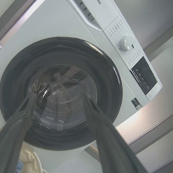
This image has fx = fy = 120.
**The door at (15, 79) and the spot at pixel (110, 62): which one is nearer to the camera? Reply in plain English.**
The door at (15, 79) is in front.

**What's the distance from my viewpoint to the spot at pixel (117, 51)? Reply in plain English.**
I'd say 47.4cm.

**What's the camera depth reading for the control dial at (127, 43)? Reply in plain English.**
It's roughly 46.2cm from the lens.

